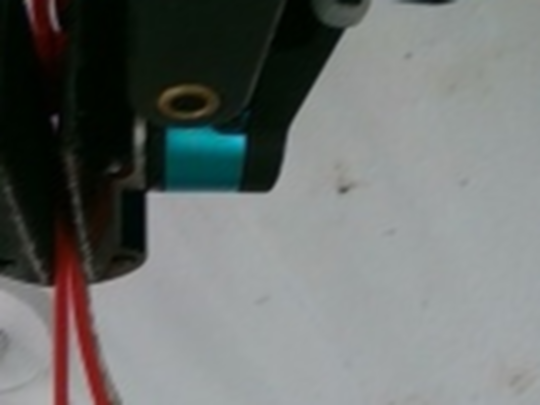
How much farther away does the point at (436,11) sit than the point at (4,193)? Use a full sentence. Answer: The point at (436,11) sits deeper in the scene than the point at (4,193), by 17.2cm.
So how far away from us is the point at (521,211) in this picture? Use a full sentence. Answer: Along the camera's viewing axis, the point at (521,211) is 29.3cm out.
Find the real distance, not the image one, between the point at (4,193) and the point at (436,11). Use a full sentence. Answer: The estimated distance from the point at (436,11) to the point at (4,193) is 20.0cm.
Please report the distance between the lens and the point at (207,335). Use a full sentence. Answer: The z-distance from the camera to the point at (207,335) is 30.5cm.
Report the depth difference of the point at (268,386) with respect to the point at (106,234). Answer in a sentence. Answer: The depth of the point at (268,386) minus the depth of the point at (106,234) comes out to 22.4cm.
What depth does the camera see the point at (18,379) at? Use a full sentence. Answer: Looking through the camera, the point at (18,379) is about 29.9cm away.
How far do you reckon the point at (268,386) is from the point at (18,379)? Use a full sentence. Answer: In the real scene, the point at (268,386) and the point at (18,379) are separated by 10.9cm, point to point.
